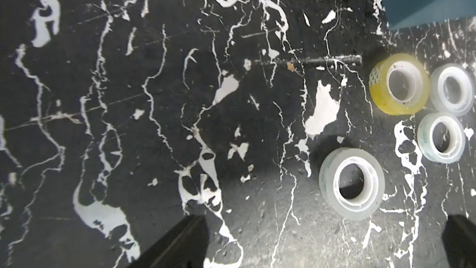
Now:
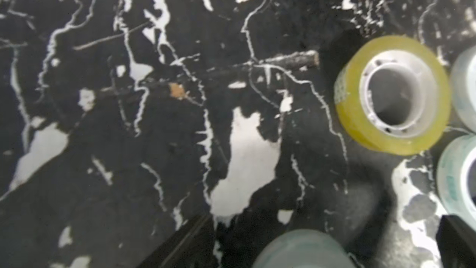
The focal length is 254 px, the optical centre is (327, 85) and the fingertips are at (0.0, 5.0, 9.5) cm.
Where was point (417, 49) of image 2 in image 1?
[415, 62]
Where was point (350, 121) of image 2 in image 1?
[379, 94]
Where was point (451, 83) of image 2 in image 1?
[429, 83]
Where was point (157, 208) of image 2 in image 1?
[280, 125]
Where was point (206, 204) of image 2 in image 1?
[303, 127]
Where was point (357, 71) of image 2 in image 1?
[386, 69]
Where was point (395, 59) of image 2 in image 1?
[402, 66]
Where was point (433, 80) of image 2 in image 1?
[421, 79]
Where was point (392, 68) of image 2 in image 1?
[400, 70]
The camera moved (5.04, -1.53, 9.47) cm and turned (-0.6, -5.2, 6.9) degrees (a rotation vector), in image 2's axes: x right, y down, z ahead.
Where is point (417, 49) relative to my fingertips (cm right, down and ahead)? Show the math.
Same point in image 1: (415, 62)
Lens distortion: small
With the camera's turn undone = (415, 62) rotated by (0.6, 5.2, -6.9) degrees = (438, 46)
Disparity in x = 438 - 417 = 21 px
Pixels from centre = 438 - 327 = 111 px
Depth = (focal length * move right - pixels from centre * move ahead) / disparity = (254 * 5.04 - 111 * 9.47) / 21 = (1280.16 - 1051.17) / 21 = 228.99 / 21 = 10.9 cm
Right of the camera = (x - centre x) * depth / focal length = (417 - 327) * 10.9 / 254 = 3.9 cm
Down from the camera = (y - centre y) * depth / focal length = (49 - 85) * 10.9 / 254 = -1.5 cm
Offset = (right, down, depth) - fingertips = (3.9, -1.5, 10.9) - (0.0, 5.0, 9.5) = (3.9, -6.5, 1.4) cm
Between the fingers? no
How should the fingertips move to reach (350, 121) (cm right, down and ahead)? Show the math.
Same point in image 1: (379, 94)
Lens distortion: small
With the camera's turn undone = (379, 94) rotated by (0.6, 5.2, -6.9) degrees = (404, 84)
Disparity in x = 404 - 350 = 54 px
Pixels from centre = 404 - 327 = 77 px
Depth = (focal length * move right - pixels from centre * move ahead) / disparity = (254 * 5.04 - 77 * 9.47) / 54 = (1280.16 - 729.19) / 54 = 550.97 / 54 = 10.2 cm
Right of the camera = (x - centre x) * depth / focal length = (350 - 327) * 10.2 / 254 = 0.9 cm
Down from the camera = (y - centre y) * depth / focal length = (121 - 85) * 10.2 / 254 = 1.4 cm
Offset = (right, down, depth) - fingertips = (0.9, 1.4, 10.2) - (0.0, 5.0, 9.5) = (0.9, -3.6, 0.7) cm
Between the fingers? no
